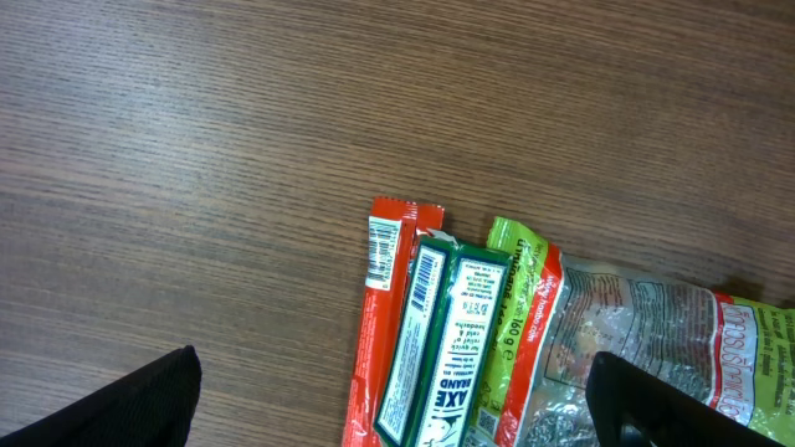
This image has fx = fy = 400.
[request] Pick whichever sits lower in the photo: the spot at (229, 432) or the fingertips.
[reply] The spot at (229, 432).
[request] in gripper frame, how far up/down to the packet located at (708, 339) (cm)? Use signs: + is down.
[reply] 4
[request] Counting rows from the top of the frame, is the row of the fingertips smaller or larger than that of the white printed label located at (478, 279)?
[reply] Larger.
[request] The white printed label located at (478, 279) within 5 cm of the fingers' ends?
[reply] No.
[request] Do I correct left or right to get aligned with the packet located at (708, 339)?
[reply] right
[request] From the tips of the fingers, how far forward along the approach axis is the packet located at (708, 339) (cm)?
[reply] 6
